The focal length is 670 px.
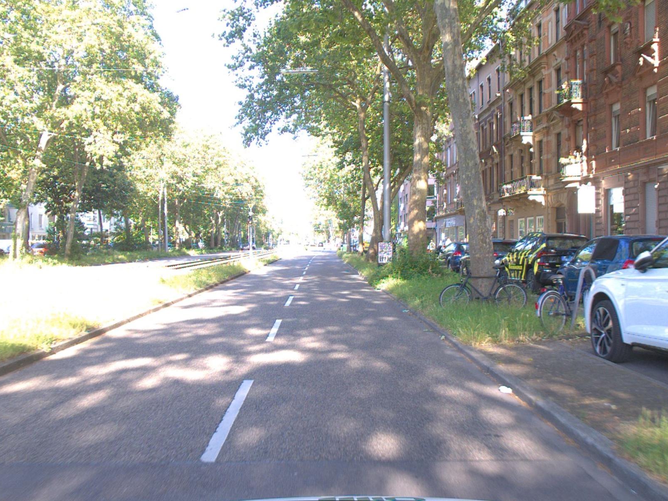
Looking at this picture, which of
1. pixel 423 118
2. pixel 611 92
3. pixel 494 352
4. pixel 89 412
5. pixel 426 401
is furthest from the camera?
pixel 611 92

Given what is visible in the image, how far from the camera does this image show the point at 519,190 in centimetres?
4495

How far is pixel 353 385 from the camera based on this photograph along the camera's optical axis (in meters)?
7.42

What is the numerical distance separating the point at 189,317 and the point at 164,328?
191 cm

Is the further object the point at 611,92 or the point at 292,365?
the point at 611,92

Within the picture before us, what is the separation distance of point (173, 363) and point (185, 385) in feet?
4.64

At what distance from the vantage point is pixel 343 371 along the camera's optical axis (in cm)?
827

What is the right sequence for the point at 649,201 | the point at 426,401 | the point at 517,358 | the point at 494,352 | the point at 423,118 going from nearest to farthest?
the point at 426,401, the point at 517,358, the point at 494,352, the point at 423,118, the point at 649,201

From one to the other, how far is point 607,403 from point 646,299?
61.5 inches

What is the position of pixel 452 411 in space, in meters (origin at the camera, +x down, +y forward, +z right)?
(1.43, 6.30, 1.11)

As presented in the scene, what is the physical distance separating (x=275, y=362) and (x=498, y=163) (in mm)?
44544

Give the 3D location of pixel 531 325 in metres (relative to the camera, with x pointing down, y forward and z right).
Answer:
(1.08, 10.20, 3.00)

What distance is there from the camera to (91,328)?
11.1m

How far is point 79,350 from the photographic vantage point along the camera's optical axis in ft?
31.7

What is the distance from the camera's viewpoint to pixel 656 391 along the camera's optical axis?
6440mm

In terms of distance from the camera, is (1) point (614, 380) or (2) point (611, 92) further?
(2) point (611, 92)

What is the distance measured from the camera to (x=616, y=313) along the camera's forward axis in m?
7.84

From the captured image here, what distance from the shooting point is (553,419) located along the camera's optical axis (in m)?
6.01

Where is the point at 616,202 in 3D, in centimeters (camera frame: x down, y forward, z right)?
(-212, 3147, 1321)

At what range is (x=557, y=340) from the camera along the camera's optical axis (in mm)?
9612

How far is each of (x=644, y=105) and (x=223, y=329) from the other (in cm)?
2334

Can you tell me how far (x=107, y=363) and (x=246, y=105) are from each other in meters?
27.6

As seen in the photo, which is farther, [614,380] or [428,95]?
[428,95]
